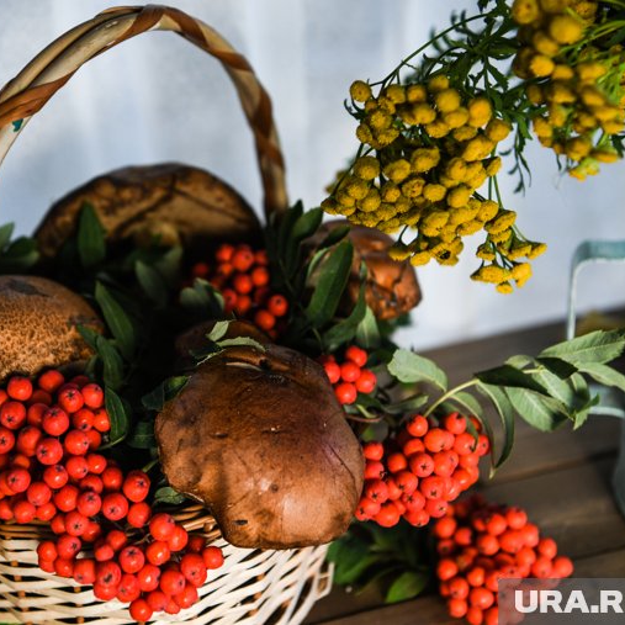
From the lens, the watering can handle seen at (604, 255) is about 30.6 inches away.
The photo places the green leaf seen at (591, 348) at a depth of 28.0 inches.
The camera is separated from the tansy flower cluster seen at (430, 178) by 25.0 inches.
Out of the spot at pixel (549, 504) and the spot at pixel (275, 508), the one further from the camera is the spot at pixel (549, 504).
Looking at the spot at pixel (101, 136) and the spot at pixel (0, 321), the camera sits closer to the spot at pixel (0, 321).
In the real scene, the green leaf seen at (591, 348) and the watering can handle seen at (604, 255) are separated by 3.6 inches, point to point.
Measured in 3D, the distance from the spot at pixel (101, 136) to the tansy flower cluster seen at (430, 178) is 13.9 inches.
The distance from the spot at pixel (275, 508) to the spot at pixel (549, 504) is 11.0 inches.
